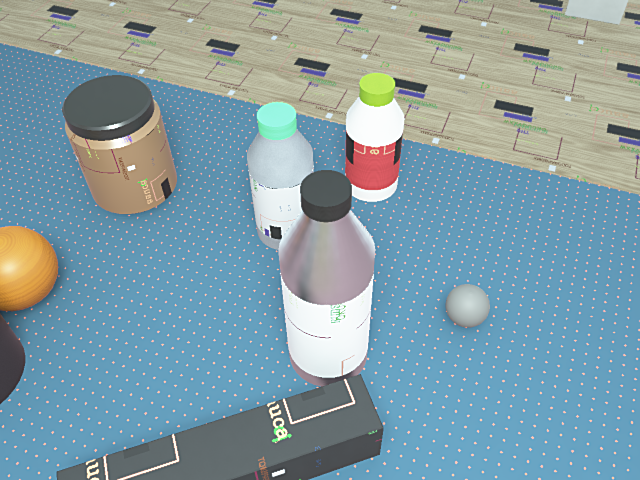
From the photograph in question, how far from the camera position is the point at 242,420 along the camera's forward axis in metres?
0.42

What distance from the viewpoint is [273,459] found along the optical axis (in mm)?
401

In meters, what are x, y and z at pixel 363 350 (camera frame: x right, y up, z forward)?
(0.032, -0.082, 0.470)

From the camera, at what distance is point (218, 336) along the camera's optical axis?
51.5 centimetres

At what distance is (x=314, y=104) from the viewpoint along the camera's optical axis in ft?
7.05

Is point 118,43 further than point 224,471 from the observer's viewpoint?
Yes

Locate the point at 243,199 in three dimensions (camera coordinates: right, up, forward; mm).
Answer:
(-74, 39, 614)

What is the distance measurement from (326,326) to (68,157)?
1.261 ft

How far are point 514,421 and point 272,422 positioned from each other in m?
0.18

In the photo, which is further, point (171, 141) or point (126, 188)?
point (171, 141)

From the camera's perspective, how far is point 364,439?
0.42m

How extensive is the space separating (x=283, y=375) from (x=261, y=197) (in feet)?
0.48

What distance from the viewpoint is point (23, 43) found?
2.42 metres

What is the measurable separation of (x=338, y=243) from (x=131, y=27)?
93.86 inches

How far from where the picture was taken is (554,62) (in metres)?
2.28

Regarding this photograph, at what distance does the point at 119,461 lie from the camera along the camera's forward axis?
401 millimetres
